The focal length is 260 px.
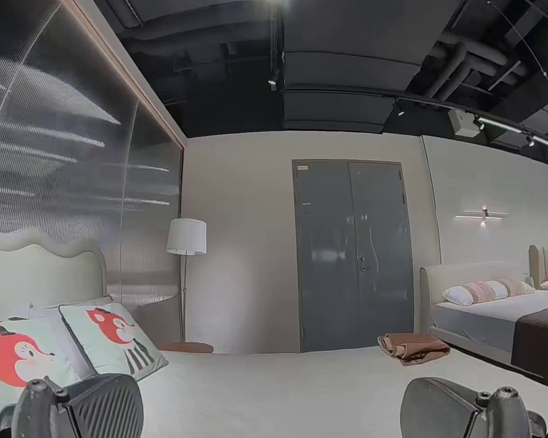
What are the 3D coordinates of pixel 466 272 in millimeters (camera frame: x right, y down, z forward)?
(2420, 584, 2592)

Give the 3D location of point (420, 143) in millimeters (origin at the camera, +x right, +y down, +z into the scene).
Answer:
(2062, -1138, 3241)

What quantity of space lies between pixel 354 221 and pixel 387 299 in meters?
1.029

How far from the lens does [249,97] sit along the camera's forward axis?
341.8 centimetres

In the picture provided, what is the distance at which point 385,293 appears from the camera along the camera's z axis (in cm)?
281.8

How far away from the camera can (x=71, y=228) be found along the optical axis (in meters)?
1.194

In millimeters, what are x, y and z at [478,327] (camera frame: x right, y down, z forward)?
(1848, 891, 1674)

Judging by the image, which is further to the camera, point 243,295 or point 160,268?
point 243,295

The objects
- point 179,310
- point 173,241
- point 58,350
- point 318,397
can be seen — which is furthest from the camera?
point 179,310

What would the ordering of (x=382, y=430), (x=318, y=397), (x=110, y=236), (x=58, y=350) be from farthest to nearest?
1. (x=110, y=236)
2. (x=318, y=397)
3. (x=58, y=350)
4. (x=382, y=430)

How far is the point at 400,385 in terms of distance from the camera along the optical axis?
0.699 m

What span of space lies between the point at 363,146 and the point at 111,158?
287.9cm

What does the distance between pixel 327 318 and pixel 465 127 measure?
138.14 inches

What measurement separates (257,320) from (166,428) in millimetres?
2334

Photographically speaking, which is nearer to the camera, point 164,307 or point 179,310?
point 164,307

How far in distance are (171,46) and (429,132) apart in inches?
144.12

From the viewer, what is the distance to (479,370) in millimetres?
661

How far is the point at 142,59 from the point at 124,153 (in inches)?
74.45

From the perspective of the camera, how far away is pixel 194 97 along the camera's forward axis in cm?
348.3

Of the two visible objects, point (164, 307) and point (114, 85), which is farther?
point (164, 307)

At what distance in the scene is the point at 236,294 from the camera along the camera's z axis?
282.1cm

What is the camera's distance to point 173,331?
242.6cm

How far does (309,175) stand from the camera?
10.330 ft
